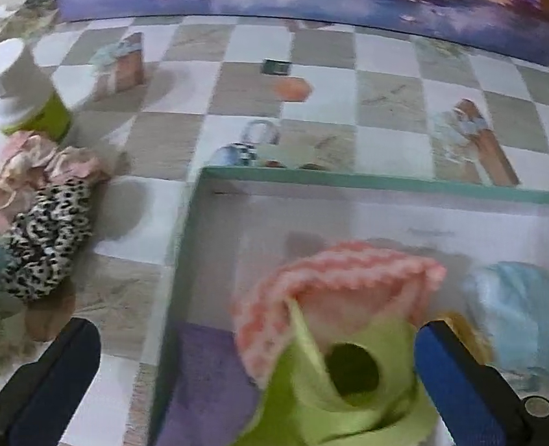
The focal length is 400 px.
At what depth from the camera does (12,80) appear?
0.720ft

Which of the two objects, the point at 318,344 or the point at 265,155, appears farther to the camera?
the point at 265,155

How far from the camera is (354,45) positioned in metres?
0.356

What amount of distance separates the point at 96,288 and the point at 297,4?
32.7 centimetres

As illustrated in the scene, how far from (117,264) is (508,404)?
24.4cm

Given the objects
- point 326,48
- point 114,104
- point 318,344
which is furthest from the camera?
point 326,48

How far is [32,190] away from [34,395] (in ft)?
0.773

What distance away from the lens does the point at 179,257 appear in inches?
8.87

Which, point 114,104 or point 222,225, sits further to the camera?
point 114,104

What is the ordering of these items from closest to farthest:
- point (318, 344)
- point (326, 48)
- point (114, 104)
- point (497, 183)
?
point (318, 344) < point (497, 183) < point (114, 104) < point (326, 48)

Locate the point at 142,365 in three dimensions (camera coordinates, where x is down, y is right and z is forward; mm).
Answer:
(88, -80, 225)

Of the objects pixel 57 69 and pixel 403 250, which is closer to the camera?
pixel 403 250

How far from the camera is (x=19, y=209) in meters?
0.249

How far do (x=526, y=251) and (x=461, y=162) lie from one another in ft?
0.285

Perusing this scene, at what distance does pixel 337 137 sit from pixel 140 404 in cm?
23.5

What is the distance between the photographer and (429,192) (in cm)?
25.5

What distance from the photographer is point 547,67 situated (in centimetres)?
35.5

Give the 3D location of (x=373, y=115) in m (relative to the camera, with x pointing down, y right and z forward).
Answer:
(-0.087, 0.081, 0.310)

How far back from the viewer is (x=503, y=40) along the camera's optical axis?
34.8 centimetres

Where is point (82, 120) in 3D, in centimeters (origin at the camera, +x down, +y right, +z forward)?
(-9.1, -17.1, 31.8)

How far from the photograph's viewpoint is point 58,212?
0.231 metres

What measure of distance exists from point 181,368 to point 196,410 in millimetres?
26

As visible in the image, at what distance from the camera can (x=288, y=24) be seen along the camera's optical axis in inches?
14.69
